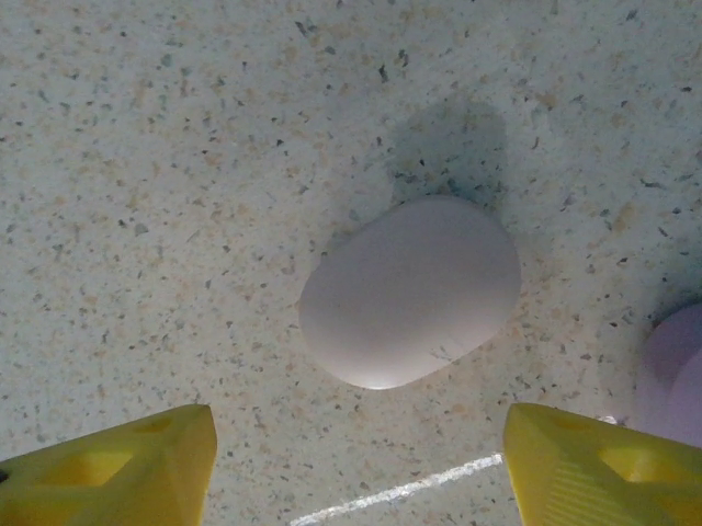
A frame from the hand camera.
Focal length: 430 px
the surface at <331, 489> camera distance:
0.16 metres.
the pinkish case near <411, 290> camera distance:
0.11 metres.
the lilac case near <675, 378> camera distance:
0.10 metres.
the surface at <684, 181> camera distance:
0.11 metres.
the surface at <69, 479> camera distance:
0.07 metres.
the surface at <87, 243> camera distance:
0.15 metres.
